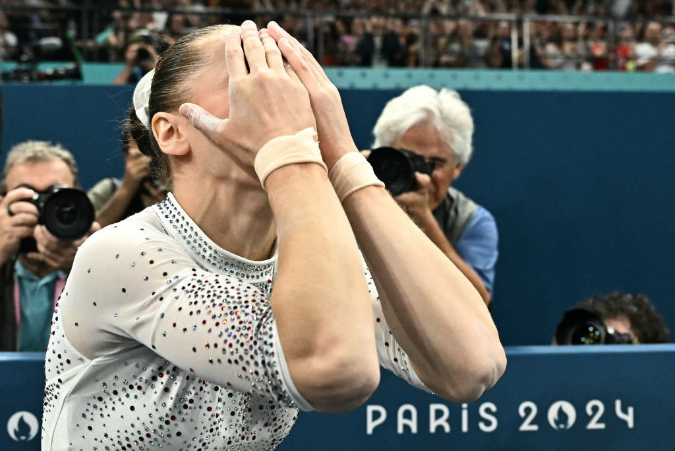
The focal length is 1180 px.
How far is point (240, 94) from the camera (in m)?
1.35
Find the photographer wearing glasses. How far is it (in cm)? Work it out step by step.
Location: (429, 175)
Endpoints: (403, 94), (488, 303)
Apparent span = sqrt((488 - 403)**2 + (303 - 94)**2) = 226 px
Actual span ~ 48.3 cm
Distance from the camera = focal length * actual span / apparent span = 1180 * 48.3 / 226 = 252.2 cm
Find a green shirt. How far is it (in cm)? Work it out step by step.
Location: (35, 308)
Endpoints: (34, 350), (35, 275)
Apparent span = sqrt((35 - 34)**2 + (350 - 275)**2) = 75 px
Actual span ~ 14.7 cm
Distance from the camera = focal length * actual span / apparent span = 1180 * 14.7 / 75 = 231.3 cm
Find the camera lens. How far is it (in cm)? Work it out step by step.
Location: (68, 214)
Endpoints: (58, 189), (78, 238)
Apparent span = sqrt((78 - 58)**2 + (238 - 189)**2) = 53 px
Actual span ~ 9.8 cm
Distance from the camera = focal length * actual span / apparent span = 1180 * 9.8 / 53 = 218.2 cm
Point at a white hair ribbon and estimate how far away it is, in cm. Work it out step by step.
Location: (143, 99)
Endpoints: (145, 127), (146, 74)
Apparent span = sqrt((146 - 145)**2 + (127 - 74)**2) = 53 px
Actual span ~ 7.0 cm
Distance from the camera = focal length * actual span / apparent span = 1180 * 7.0 / 53 = 155.8 cm
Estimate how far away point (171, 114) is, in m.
1.45
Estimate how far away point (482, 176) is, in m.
3.24
